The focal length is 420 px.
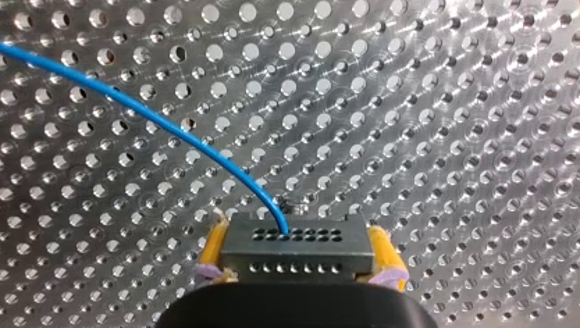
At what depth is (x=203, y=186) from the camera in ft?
0.86

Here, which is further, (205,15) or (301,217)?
(301,217)

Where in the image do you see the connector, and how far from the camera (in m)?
[295,243], 0.113 m

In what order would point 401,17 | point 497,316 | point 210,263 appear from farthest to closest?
1. point 497,316
2. point 401,17
3. point 210,263

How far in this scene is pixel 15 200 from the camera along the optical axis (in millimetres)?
267

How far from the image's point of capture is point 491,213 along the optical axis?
27.0 centimetres

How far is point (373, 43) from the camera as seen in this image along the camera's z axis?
233mm

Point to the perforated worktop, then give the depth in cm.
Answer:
(447, 136), 25.1 cm

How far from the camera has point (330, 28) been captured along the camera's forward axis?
0.754 ft

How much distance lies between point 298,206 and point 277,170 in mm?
27

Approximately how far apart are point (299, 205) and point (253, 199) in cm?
3.0

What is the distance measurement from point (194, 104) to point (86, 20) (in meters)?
0.07

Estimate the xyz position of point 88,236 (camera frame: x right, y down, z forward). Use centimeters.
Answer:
(-13.2, 4.8, 27.6)

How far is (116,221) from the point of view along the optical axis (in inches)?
10.69

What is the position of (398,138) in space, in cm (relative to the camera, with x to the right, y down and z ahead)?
(6.5, -1.5, 25.2)

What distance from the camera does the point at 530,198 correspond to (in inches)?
10.45

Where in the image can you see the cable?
(168, 125)

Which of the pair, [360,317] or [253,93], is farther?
[253,93]

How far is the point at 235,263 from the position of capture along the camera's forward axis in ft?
0.36

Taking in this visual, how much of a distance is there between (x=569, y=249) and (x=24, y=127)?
13.96 inches
